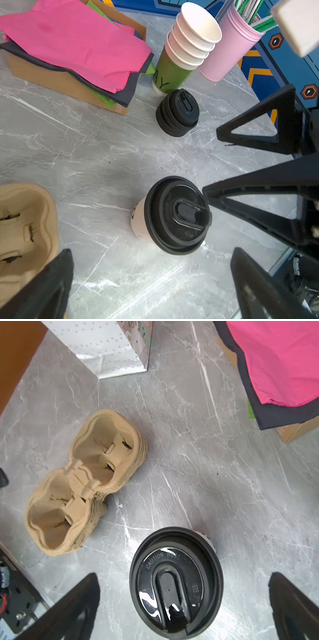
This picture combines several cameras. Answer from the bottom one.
Laterally, the black lid near x=178, y=585 lies away from the gripper tips by 0.3 cm to the left.
For alignment with the brown pulp cup carrier near x=86, y=485, the direction of travel is left.
From the hand camera's perspective, the black lid near x=178, y=585 is offset from the gripper centerline by 5.7 cm down.
